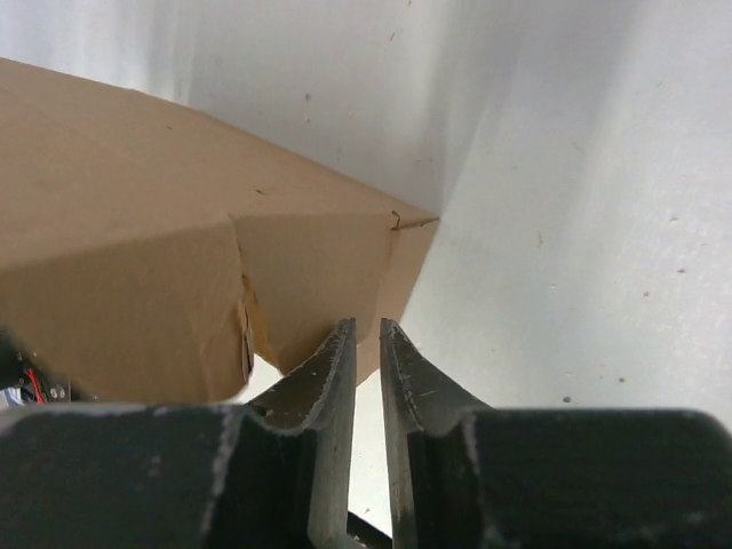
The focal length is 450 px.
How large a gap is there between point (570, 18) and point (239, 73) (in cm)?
18.7

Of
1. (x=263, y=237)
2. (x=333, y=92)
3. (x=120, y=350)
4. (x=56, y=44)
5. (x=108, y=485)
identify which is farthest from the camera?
(x=56, y=44)

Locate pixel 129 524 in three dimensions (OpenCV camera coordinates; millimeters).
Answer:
(-16, 17, 30)

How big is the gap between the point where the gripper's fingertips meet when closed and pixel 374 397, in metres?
0.138

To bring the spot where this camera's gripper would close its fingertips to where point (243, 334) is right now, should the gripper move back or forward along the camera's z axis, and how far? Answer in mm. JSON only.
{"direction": "back", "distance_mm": 33}

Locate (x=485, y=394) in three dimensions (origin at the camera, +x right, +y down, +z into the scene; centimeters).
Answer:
(6.2, 6.6, 23.6)

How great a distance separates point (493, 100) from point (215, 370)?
0.564 feet

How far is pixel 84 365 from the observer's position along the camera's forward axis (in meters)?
0.083

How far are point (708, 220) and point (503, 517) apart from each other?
19.8 centimetres

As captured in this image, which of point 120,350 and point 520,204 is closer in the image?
point 120,350

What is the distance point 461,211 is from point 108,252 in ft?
0.568

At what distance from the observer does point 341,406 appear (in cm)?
9.6

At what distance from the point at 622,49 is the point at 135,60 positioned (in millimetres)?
307

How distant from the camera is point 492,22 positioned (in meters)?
0.204

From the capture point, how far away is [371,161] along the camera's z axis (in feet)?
0.805

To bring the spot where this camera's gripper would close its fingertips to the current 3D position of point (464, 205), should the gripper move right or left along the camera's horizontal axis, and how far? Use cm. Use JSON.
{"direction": "right", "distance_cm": 5.0}

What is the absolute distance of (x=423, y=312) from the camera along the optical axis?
0.804ft

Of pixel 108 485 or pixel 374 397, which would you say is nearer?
pixel 108 485

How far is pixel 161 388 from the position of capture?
0.098m

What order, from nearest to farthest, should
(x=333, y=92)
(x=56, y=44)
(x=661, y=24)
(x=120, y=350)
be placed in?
(x=120, y=350) < (x=661, y=24) < (x=333, y=92) < (x=56, y=44)

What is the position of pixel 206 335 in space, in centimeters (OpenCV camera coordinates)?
(-3.8, 1.5, 10.5)

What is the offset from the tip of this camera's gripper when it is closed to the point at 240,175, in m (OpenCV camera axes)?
(-0.042, -0.049, 0.007)

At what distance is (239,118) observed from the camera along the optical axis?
28.4cm

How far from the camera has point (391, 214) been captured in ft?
0.603

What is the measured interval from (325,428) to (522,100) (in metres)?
0.185

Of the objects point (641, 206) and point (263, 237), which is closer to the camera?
point (263, 237)

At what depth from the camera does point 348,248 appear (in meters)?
0.157
